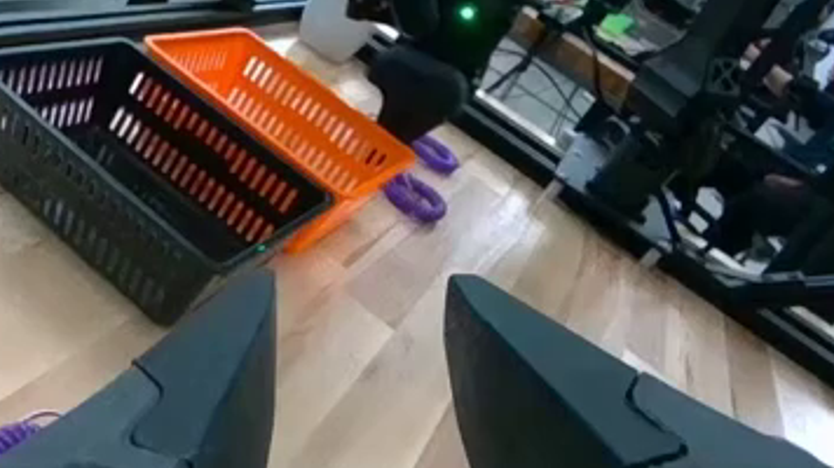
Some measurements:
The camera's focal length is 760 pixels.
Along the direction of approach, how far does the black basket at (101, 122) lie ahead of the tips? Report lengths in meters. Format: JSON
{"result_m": 0.318}
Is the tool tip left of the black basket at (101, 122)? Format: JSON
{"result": false}
